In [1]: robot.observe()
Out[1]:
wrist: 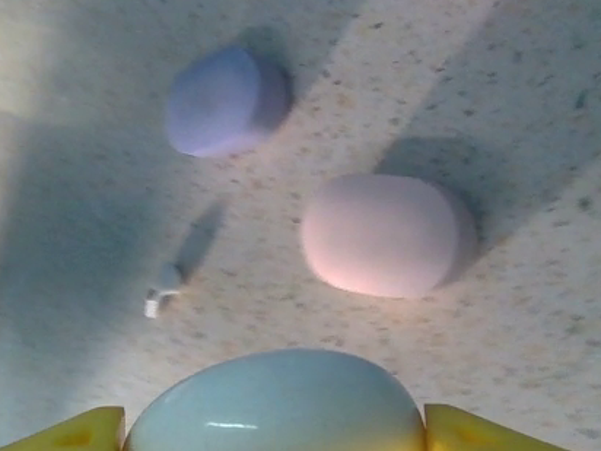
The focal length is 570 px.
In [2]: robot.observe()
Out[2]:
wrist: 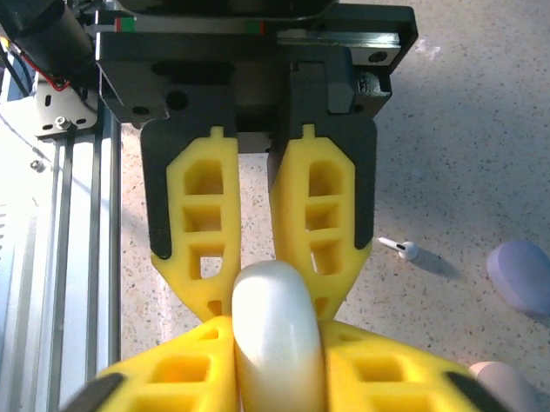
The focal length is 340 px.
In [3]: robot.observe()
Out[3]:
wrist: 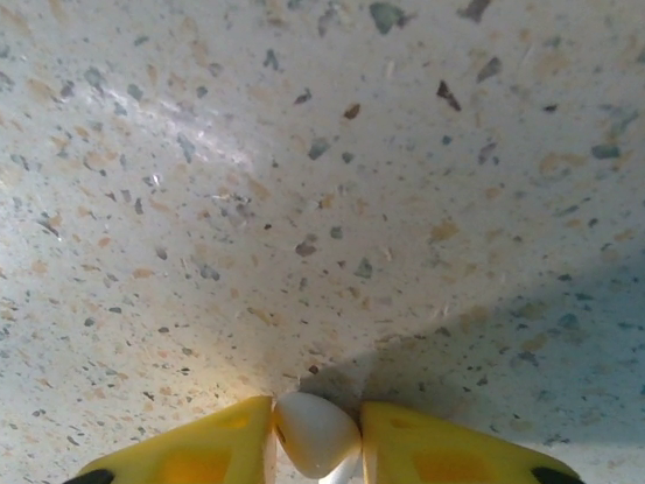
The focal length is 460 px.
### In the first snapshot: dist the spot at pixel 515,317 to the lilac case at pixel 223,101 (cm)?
13.7 cm

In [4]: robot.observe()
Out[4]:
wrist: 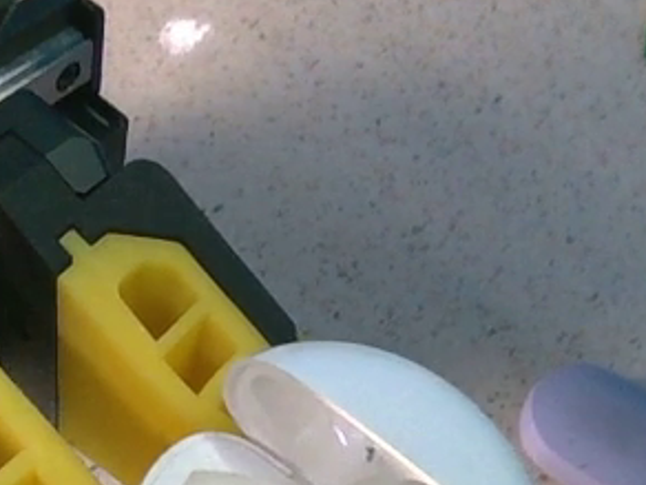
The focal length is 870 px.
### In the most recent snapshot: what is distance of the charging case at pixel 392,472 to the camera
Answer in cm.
10.3 cm

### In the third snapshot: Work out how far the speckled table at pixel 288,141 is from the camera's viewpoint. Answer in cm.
6.4 cm

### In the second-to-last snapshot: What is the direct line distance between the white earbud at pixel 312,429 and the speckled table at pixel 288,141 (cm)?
5.4 cm

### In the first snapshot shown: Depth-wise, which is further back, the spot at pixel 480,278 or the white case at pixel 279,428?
the spot at pixel 480,278

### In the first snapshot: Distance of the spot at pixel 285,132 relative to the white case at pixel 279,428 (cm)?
18.7 cm

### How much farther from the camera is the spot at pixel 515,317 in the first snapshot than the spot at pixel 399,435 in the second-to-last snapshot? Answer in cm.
11.6 cm

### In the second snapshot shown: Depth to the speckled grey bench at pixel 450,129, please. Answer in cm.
33.6 cm

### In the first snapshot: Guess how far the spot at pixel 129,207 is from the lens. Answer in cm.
31.2 cm

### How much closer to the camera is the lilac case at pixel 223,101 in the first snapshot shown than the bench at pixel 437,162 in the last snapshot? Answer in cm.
16.2 cm

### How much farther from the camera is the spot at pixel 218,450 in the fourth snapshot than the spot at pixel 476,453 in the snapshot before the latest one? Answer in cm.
4.3 cm

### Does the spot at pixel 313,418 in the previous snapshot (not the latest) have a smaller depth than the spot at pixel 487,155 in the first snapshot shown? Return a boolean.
true

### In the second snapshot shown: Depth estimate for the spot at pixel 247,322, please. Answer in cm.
7.5 cm

